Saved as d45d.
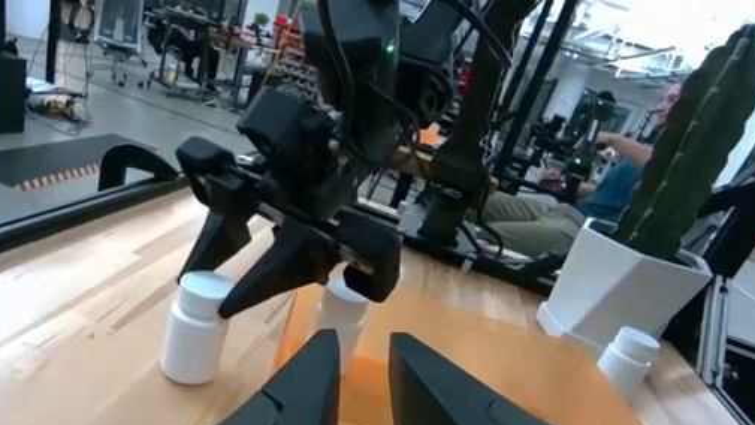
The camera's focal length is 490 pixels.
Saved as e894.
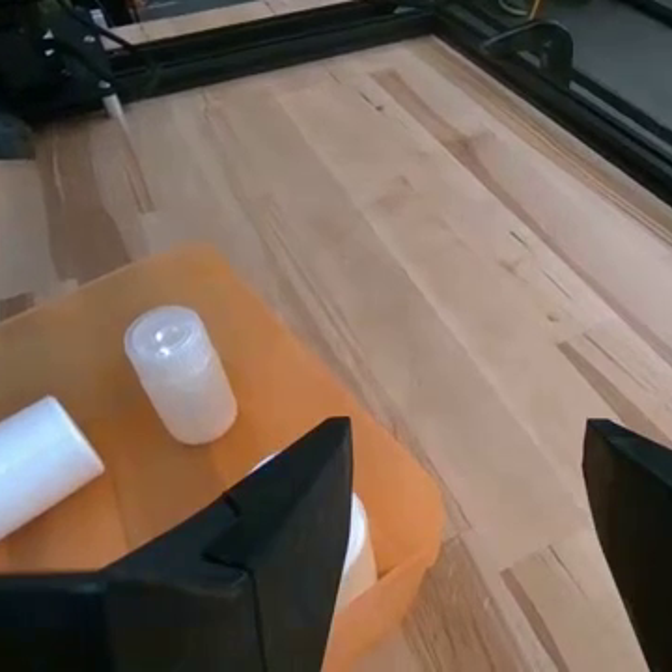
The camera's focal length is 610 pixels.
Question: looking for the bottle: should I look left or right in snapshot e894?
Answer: left

